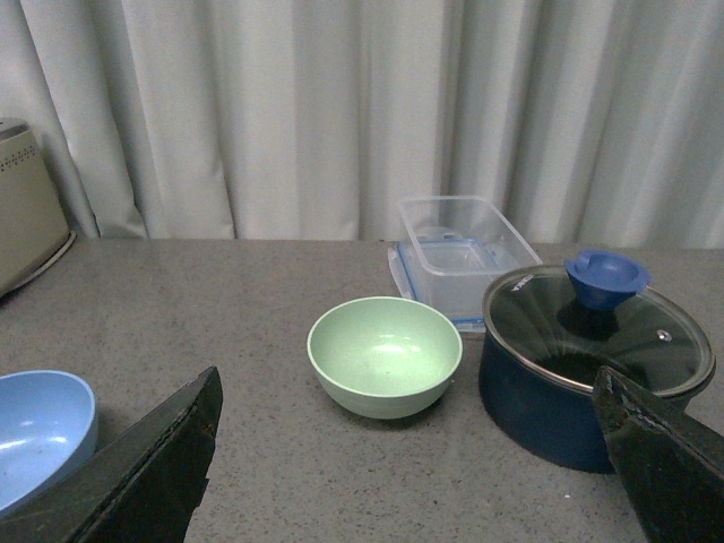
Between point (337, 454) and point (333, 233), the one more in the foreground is point (337, 454).
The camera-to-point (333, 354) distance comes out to 16.9 in.
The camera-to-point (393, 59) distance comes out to 22.6 in.
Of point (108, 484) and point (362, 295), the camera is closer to point (108, 484).
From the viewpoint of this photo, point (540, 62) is 23.7 in away.
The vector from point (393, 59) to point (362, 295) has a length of 12.0 in.
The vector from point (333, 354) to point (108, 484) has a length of 14.3 in.
